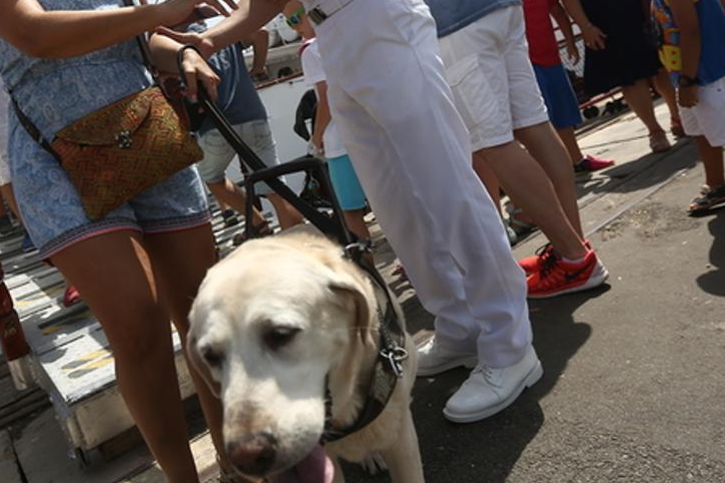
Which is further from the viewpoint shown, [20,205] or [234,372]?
[20,205]

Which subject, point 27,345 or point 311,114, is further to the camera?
point 311,114

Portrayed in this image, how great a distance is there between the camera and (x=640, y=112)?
5353 mm

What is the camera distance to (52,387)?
9.21 feet

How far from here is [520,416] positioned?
2.27 meters

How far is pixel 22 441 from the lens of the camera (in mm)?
3311

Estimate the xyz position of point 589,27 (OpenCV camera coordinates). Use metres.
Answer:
(1.65, -1.59, 5.09)

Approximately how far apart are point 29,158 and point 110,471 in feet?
4.69

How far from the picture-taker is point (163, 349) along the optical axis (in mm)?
1928

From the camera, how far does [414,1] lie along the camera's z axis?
220cm

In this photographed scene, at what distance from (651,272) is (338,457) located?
6.25 feet

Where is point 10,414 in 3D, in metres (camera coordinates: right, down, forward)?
(-1.97, 0.97, 3.69)

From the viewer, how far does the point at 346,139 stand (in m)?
2.45

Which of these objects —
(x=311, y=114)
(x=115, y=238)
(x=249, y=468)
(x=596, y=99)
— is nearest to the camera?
(x=249, y=468)

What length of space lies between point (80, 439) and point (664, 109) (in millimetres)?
7334

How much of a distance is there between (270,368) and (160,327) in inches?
25.7

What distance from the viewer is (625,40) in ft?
16.9

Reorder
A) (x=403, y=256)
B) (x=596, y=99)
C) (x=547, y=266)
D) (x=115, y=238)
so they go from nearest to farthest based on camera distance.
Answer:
(x=115, y=238) < (x=403, y=256) < (x=547, y=266) < (x=596, y=99)

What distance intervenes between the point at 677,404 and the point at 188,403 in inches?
75.7

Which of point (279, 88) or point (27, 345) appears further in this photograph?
point (279, 88)

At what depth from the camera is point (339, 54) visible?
221 centimetres

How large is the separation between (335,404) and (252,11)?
46.4 inches

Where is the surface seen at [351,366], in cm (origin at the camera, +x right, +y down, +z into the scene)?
(-3, 27, 155)
